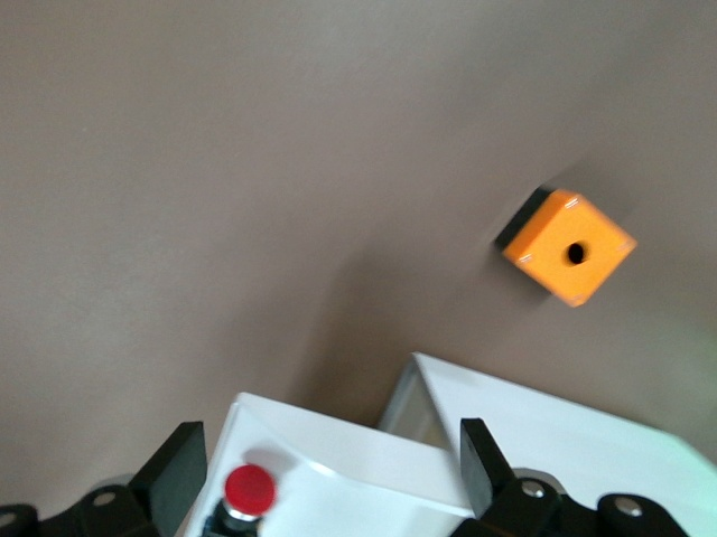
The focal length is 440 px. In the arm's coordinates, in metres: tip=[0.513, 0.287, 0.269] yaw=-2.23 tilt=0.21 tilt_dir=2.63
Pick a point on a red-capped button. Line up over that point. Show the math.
Red-capped button: at (250, 489)
Going straight down, the gripper lands at: (337, 243)
Offset right in the image ≈ -0.060 m
Offset up in the image ≈ -0.123 m
Image right, in the arm's axes = (cos(yaw), sin(yaw)) = (cos(-2.23), sin(-2.23)) = (-0.612, -0.790)
Image up, in the arm's axes = (-sin(yaw), cos(yaw)) = (0.790, -0.612)
Move = offset right × image right + offset up × image up = -0.060 × (-0.612, -0.790) + (-0.123) × (0.790, -0.612) = (-0.060, 0.123) m
New position = tip + move = (0.513, 0.287) + (-0.060, 0.123) = (0.453, 0.410) m
Length of the move = √((-0.060)² + 0.123²) = 0.137 m
Already lined up (within 0.02 m)? 0.137 ≥ 0.02, so no
